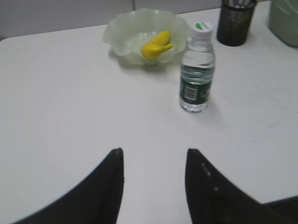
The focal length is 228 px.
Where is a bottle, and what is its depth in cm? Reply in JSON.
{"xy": [196, 75], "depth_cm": 38.5}
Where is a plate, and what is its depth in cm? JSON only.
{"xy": [121, 32], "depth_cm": 61.0}
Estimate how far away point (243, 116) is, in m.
0.444
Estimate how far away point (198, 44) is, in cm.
35.4
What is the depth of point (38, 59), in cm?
59.0
